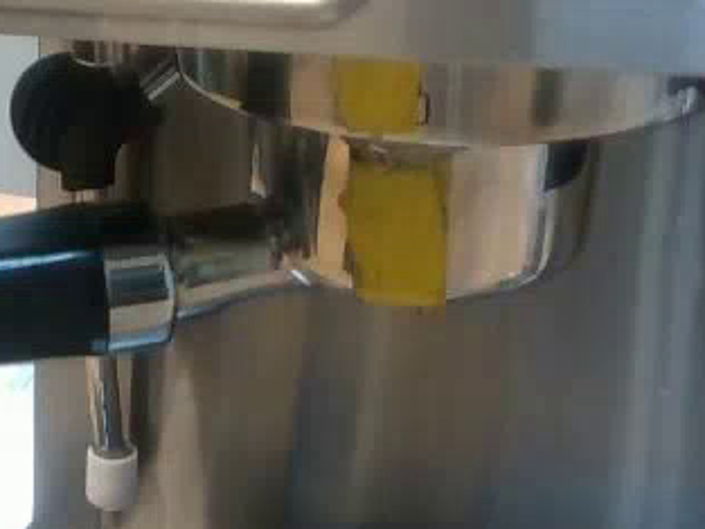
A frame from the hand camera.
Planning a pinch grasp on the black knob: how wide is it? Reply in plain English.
Maybe 1.1 in.
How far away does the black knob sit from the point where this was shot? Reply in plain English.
It's 11.9 in away.
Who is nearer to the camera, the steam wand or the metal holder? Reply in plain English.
Closer: the metal holder
